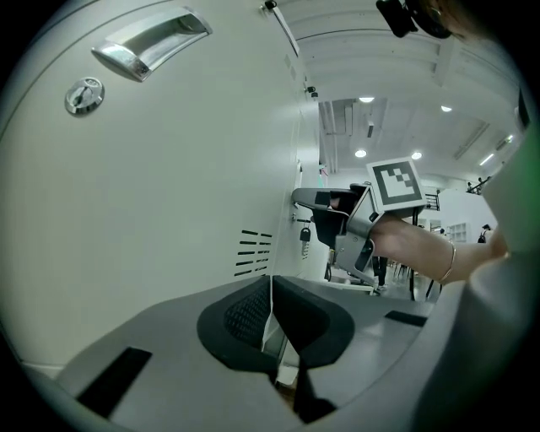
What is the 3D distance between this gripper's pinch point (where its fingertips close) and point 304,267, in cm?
32.0

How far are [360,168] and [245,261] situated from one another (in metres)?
7.29

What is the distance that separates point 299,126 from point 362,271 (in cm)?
32.8

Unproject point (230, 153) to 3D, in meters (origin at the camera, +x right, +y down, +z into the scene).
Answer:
(-0.035, -0.055, 0.106)

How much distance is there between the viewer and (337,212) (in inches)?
6.51

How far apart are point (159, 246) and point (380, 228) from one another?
8.85 inches

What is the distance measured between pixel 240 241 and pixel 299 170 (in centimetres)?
22.6

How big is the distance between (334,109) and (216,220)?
5296mm

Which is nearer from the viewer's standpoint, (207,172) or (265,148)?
(207,172)

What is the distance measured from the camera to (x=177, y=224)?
7.2cm

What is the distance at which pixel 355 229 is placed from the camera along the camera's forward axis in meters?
0.14

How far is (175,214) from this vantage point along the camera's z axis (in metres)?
0.07

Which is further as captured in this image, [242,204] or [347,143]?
[347,143]

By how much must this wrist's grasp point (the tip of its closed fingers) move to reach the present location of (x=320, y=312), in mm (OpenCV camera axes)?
(18, -2, -55)

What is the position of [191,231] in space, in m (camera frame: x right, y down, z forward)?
(-0.055, 0.012, 0.081)

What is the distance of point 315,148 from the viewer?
0.45 metres

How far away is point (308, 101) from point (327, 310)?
578 mm

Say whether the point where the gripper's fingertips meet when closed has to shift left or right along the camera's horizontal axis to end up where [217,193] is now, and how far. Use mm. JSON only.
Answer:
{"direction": "left", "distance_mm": 51}

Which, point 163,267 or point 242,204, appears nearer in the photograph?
point 163,267

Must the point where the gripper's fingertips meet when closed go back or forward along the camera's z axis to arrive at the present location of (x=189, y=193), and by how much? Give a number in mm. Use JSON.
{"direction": "back", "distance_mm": 32}

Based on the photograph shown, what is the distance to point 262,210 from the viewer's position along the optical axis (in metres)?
0.16

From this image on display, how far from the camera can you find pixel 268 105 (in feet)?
0.49

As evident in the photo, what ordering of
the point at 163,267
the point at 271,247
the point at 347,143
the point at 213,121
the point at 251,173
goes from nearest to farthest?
the point at 163,267 < the point at 213,121 < the point at 251,173 < the point at 271,247 < the point at 347,143

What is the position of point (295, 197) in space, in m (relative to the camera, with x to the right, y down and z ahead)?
(0.043, -0.028, 0.212)

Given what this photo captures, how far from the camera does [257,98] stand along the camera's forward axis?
127mm

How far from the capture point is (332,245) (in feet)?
0.65

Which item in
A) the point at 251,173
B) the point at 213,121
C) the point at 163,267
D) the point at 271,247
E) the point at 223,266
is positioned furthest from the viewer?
the point at 271,247
